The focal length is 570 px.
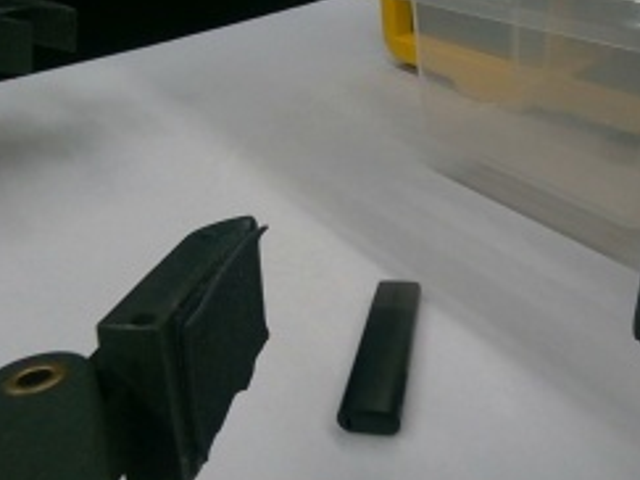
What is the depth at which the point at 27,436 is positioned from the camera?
6.1cm

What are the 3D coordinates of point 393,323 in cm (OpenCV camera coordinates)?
(2.5, 2.8, 19.0)

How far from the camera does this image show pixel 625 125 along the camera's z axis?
16.8 centimetres

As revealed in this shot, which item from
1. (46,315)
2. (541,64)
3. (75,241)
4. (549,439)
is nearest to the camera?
(549,439)

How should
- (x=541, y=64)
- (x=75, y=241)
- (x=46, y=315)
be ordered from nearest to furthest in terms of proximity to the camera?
(x=541, y=64), (x=46, y=315), (x=75, y=241)

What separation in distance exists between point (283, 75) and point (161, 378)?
0.37 meters

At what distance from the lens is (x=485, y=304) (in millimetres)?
201

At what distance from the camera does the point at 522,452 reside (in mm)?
152

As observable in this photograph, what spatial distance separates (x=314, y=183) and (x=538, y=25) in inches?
5.66

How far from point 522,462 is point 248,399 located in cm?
8.5

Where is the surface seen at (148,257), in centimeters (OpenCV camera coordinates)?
(-7.1, 0.7, 25.4)

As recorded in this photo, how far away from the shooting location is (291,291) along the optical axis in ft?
0.73

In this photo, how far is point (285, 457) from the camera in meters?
0.17

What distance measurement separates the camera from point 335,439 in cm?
16.6

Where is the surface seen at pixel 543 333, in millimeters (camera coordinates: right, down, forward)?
(76, 32, 186)

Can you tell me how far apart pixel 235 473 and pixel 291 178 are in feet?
0.53

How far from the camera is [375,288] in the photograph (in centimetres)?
21.7

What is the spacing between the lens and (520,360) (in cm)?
17.8

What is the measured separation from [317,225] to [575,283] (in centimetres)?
11.2

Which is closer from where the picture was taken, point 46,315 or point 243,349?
point 243,349

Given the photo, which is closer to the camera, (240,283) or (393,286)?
(240,283)

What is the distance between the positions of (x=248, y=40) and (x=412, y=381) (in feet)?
1.27

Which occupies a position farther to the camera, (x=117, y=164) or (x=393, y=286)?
(x=117, y=164)
